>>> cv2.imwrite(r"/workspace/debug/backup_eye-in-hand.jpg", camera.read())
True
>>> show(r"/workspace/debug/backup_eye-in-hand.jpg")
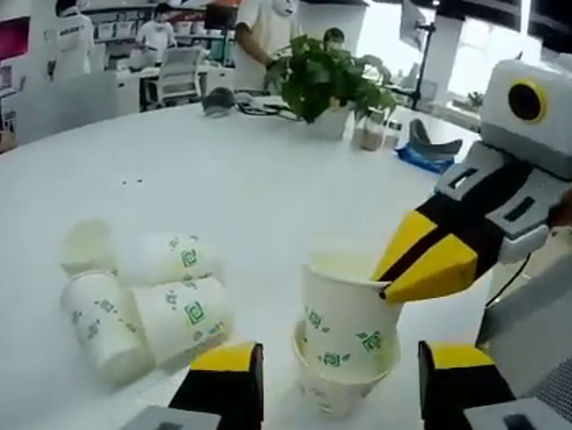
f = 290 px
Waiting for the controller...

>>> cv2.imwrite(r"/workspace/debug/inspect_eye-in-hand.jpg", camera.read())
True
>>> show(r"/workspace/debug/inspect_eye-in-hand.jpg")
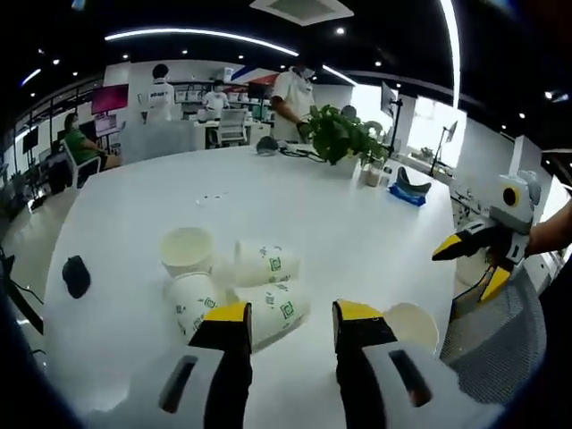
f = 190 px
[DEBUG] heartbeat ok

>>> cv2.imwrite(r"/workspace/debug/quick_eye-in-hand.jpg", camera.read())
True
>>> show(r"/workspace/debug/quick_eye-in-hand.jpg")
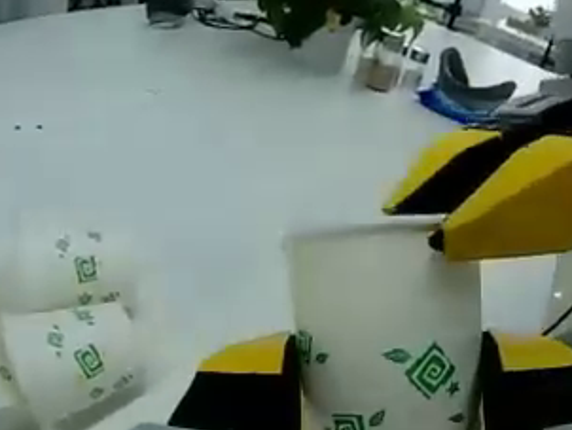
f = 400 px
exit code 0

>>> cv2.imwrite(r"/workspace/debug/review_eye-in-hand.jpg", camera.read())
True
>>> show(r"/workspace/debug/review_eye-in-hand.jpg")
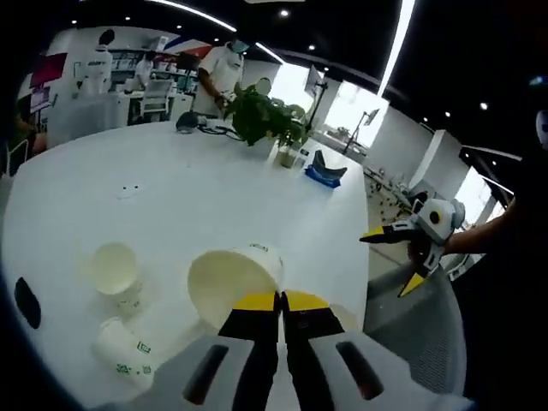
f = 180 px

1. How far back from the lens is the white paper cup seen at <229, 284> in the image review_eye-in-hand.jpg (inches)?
It's about 4.5 inches away.
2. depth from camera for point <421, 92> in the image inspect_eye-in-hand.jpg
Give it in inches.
I'd say 138.6 inches.
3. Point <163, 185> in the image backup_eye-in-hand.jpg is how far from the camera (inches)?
Depth: 20.3 inches.
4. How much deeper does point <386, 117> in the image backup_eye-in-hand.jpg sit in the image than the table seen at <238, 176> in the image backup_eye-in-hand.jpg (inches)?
Point <386, 117> in the image backup_eye-in-hand.jpg is farther by 8.4 inches.
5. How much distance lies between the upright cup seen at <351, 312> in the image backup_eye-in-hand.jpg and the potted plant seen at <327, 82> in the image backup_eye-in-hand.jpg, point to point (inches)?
About 27.3 inches, straight-line.
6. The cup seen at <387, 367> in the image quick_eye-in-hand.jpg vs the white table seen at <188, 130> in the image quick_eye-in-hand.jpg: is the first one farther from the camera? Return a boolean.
false
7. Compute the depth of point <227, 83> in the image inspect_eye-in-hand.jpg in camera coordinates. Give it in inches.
I'd say 157.0 inches.
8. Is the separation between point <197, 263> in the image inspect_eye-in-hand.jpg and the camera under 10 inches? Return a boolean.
true
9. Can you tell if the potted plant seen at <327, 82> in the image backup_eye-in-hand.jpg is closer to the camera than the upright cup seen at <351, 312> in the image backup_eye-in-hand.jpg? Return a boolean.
false
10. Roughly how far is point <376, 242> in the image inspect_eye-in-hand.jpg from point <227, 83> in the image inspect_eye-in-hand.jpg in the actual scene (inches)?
Best guess: 213.3 inches.
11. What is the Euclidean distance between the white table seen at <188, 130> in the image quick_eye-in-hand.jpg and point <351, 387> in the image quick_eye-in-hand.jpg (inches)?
Straight line: 18.8 inches.
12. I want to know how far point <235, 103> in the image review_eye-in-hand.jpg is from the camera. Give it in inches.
26.2 inches from the camera.
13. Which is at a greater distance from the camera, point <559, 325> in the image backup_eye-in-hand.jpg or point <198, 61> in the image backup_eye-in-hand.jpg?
That would be point <198, 61> in the image backup_eye-in-hand.jpg.
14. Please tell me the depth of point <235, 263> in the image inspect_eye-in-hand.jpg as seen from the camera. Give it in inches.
Depth: 8.9 inches.
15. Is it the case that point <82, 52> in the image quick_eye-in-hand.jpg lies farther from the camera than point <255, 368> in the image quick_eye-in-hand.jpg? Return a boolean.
true
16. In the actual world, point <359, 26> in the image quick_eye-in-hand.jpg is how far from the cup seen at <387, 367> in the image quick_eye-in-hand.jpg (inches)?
30.7 inches
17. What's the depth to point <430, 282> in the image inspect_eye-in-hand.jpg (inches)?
About 11.9 inches.
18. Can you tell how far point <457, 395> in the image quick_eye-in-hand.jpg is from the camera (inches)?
Maybe 3.6 inches.
